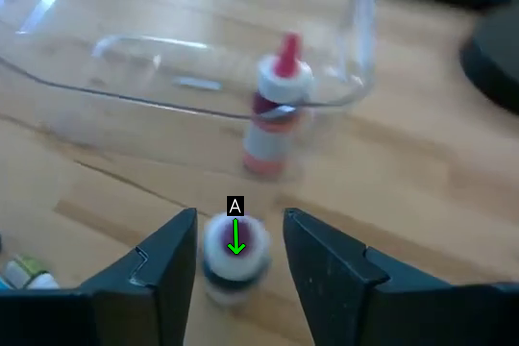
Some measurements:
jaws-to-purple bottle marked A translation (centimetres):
0 to the left, 2 down, 1 forward
